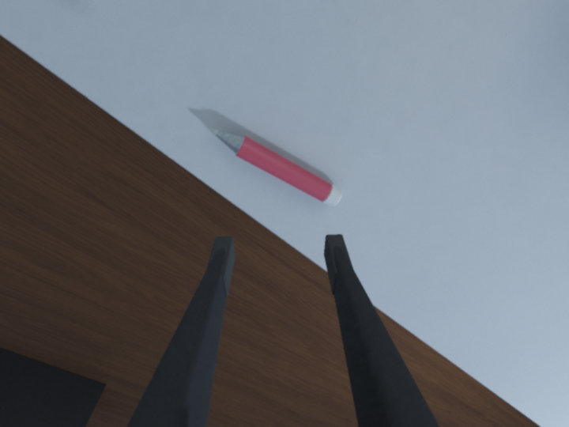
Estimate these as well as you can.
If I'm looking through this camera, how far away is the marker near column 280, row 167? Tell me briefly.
Around 18.1cm.
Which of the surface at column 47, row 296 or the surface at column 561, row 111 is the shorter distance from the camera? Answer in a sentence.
The surface at column 561, row 111 is closer to the camera.
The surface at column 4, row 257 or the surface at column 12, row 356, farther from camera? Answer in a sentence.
The surface at column 12, row 356 is further.
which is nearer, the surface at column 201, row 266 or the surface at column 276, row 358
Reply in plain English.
The surface at column 201, row 266, by the look of it.
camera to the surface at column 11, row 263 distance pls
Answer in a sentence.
I'd estimate 108.0cm.
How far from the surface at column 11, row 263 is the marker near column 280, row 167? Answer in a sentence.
It's about 140.0cm.
